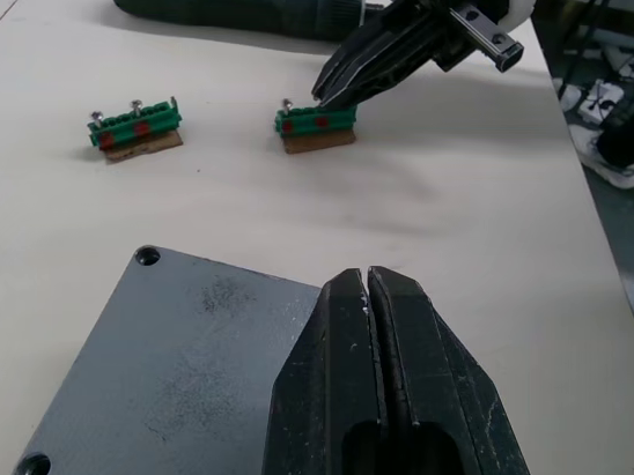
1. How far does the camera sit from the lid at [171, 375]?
About 12.6 cm.
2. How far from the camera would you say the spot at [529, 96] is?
About 33.2 cm.
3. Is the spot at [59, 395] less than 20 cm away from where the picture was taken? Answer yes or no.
Yes.
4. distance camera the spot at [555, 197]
About 27.0 cm.
